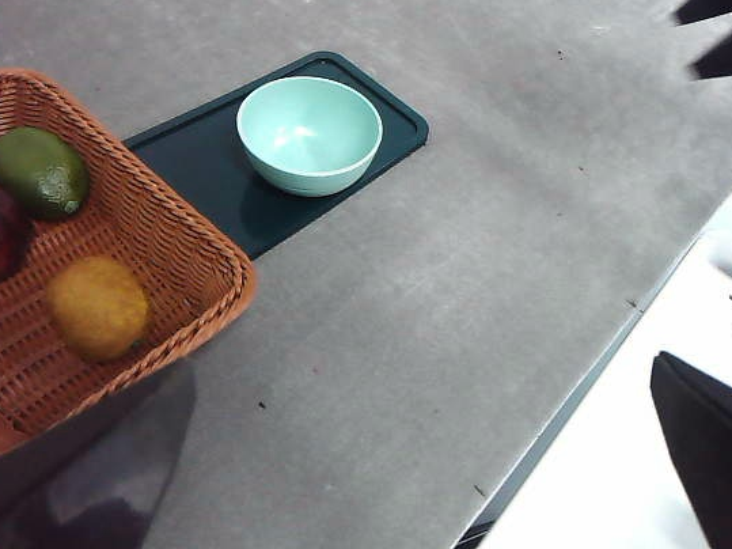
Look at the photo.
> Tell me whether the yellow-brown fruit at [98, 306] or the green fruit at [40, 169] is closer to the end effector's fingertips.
The yellow-brown fruit
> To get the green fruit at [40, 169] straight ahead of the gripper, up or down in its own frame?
Down
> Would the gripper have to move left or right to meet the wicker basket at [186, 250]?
Left
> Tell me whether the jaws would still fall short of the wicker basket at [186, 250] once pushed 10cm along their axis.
Yes
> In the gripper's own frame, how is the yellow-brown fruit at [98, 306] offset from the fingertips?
20.5cm left; 11.3cm down; 23.9cm forward
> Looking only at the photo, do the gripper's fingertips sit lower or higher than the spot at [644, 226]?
Lower
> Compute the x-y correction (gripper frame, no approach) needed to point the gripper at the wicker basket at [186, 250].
17.0cm left; 10.0cm down
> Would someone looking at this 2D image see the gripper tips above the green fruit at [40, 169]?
No
